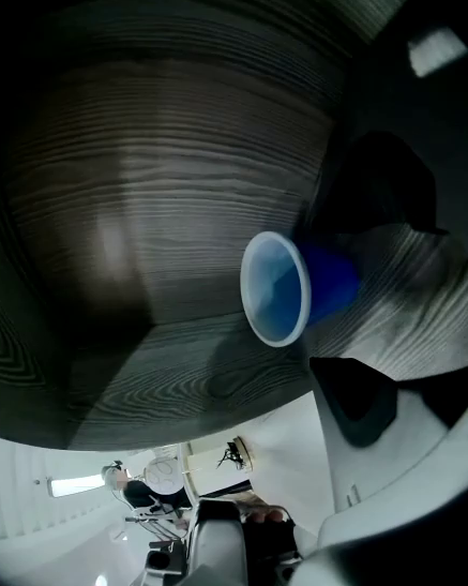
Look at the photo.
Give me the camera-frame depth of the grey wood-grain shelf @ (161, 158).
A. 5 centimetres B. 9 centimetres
B
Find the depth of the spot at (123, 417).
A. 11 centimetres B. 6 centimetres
A
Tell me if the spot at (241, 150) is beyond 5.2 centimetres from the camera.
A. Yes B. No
A
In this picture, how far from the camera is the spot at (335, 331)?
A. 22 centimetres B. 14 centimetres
B
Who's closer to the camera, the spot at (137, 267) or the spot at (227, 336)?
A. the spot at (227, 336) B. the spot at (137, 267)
B
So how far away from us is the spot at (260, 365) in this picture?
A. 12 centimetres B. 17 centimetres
B
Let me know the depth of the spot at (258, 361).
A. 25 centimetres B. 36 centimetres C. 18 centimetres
C
